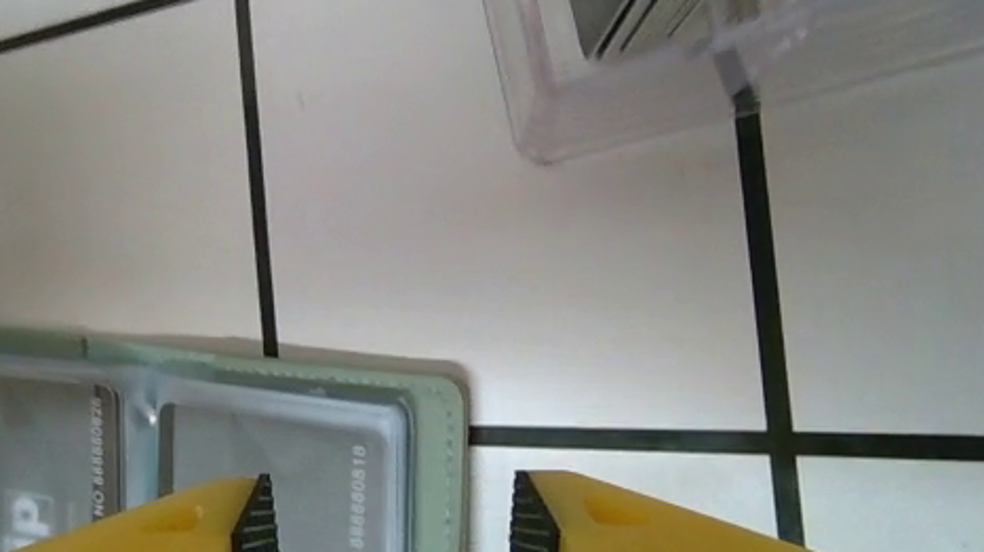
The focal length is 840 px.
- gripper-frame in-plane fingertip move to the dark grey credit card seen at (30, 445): left 8.5cm, then down 6.7cm
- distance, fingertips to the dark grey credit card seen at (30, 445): 13.8cm
